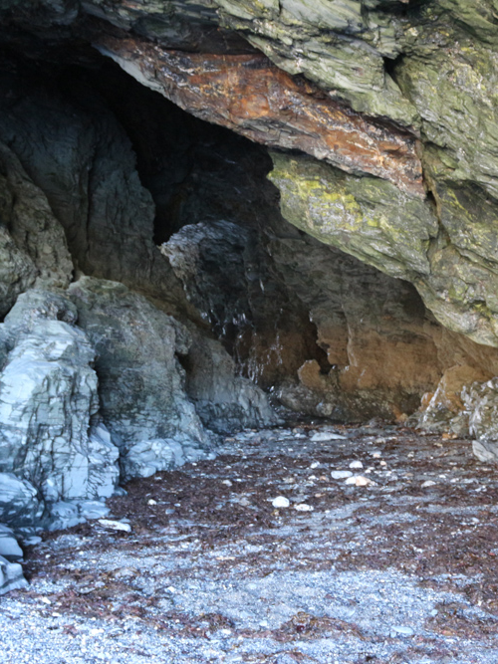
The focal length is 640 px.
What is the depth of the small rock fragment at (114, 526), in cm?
702.7
